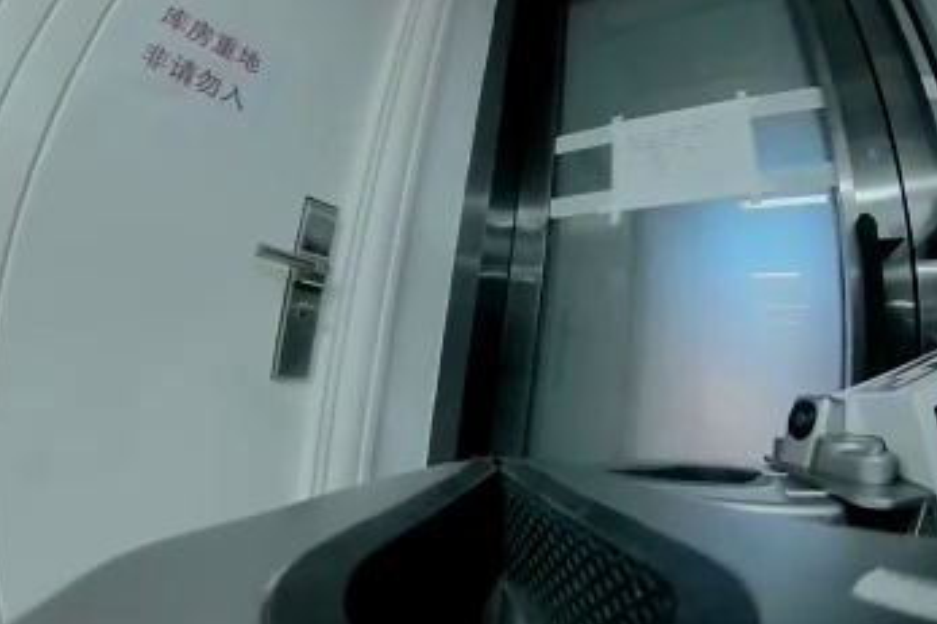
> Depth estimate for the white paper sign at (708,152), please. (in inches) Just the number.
32.7
